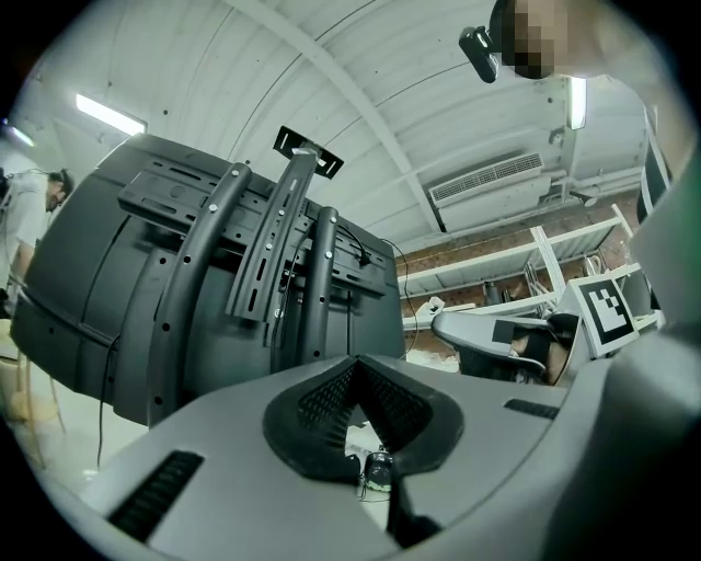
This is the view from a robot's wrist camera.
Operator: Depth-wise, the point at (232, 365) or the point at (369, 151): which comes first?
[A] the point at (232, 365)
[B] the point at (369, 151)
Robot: A
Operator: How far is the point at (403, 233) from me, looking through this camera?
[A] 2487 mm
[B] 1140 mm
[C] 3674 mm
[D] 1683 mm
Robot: A
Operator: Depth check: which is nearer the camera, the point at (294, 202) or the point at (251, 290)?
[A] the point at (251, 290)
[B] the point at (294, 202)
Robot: A
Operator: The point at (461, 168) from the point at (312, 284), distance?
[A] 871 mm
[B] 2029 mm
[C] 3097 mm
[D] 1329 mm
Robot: B
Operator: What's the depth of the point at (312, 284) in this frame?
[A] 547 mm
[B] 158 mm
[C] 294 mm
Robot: C
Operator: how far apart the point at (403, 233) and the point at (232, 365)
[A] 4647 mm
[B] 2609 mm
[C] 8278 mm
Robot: B
